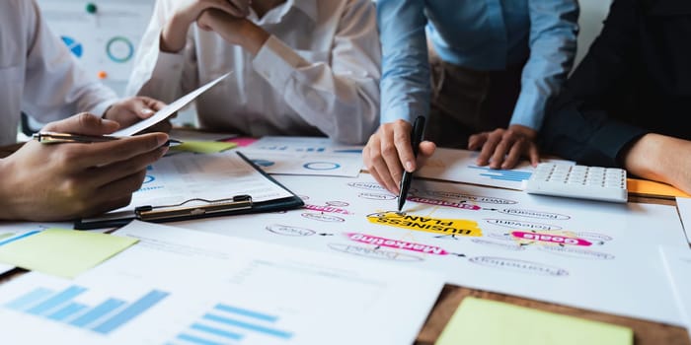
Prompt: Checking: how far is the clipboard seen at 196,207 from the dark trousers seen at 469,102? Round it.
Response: 87 cm

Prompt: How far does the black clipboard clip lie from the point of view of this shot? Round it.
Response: 77 cm

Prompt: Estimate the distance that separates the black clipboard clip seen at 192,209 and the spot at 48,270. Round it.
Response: 17 cm

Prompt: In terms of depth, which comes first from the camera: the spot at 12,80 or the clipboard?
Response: the clipboard

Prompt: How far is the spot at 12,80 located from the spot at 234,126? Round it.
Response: 41 cm

